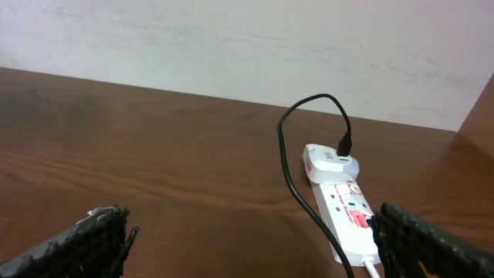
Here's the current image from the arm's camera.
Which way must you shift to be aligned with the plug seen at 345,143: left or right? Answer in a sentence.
Measured against the claw, the plug seen at 345,143 lies right.

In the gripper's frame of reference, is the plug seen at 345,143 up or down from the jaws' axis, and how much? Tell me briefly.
Move 7.8 cm down.

